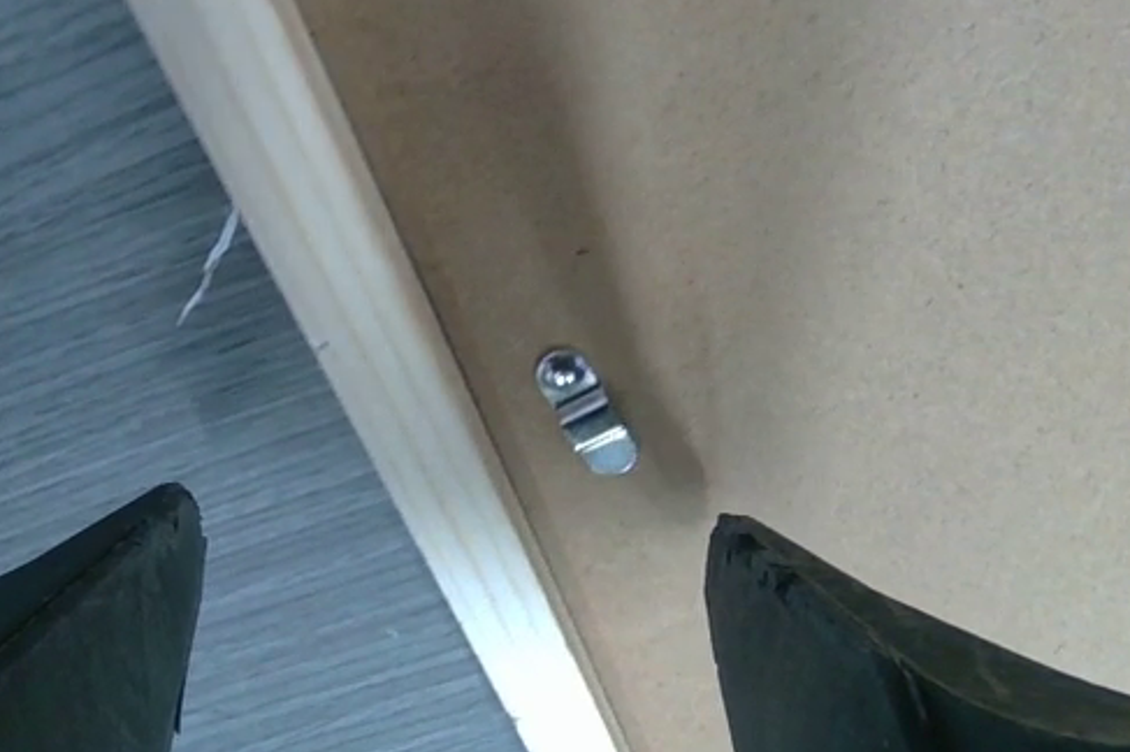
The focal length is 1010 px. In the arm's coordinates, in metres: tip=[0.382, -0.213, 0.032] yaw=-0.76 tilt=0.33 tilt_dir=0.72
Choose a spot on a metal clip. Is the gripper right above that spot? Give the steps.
Metal clip: at (569, 381)
Going straight down, the gripper lands at: (455, 518)
Offset right in the image ≈ 0.017 m
Offset up in the image ≈ 0.018 m
Image right, in the arm's axes = (cos(yaw), sin(yaw)) = (cos(-0.76), sin(-0.76)) = (0.725, -0.689)
Image up, in the arm's axes = (-sin(yaw), cos(yaw)) = (0.689, 0.725)
Move = offset right * image right + offset up * image up = 0.017 * (0.725, -0.689) + 0.018 * (0.689, 0.725) = (0.025, 0.001) m
New position = tip + move = (0.382, -0.213) + (0.025, 0.001) = (0.407, -0.212) m
Distance to move = sqrt(0.025^2 + 0.001^2) = 0.025 m
Lined up (within 0.02 m)? 0.025 >= 0.02, so no
